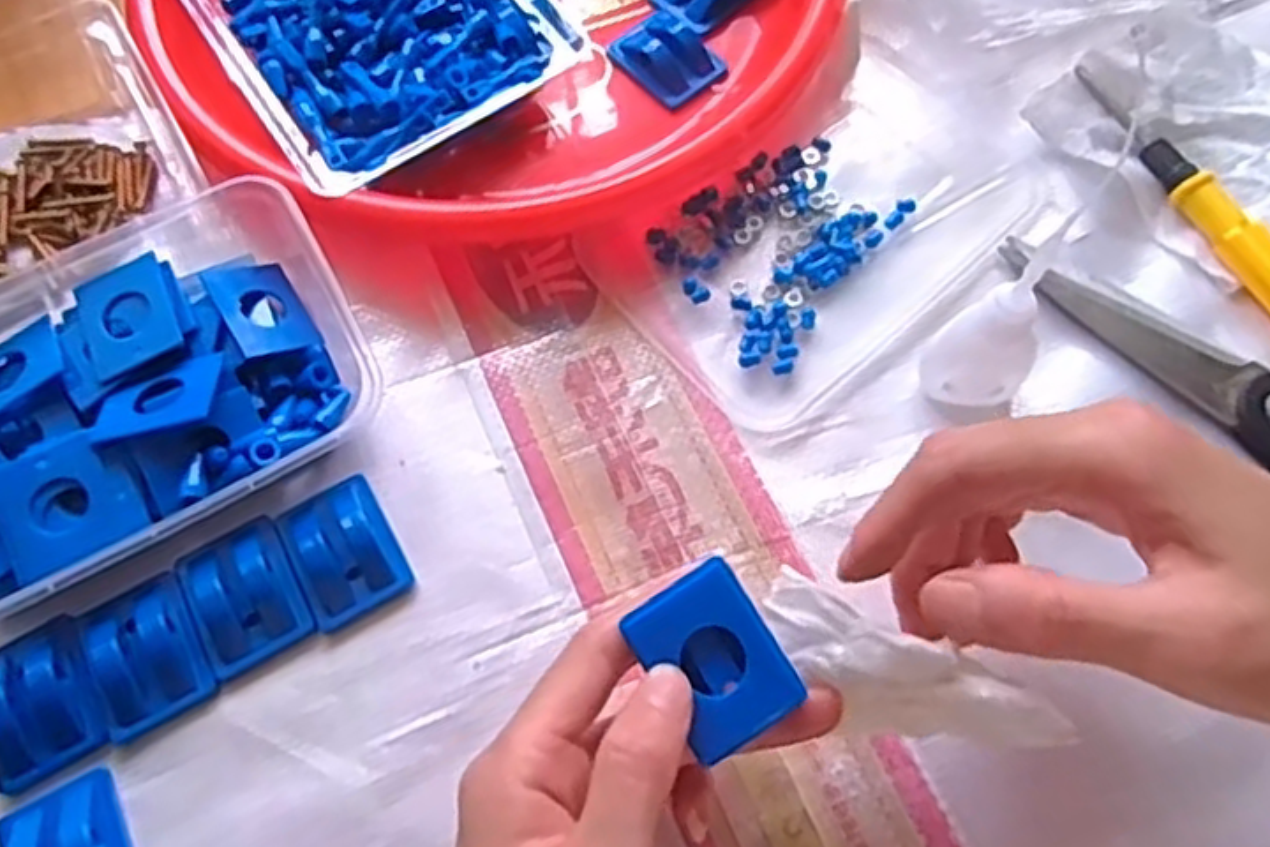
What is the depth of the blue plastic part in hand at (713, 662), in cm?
29.1
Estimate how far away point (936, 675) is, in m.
0.276
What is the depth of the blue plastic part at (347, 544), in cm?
35.8
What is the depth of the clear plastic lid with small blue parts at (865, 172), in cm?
41.7
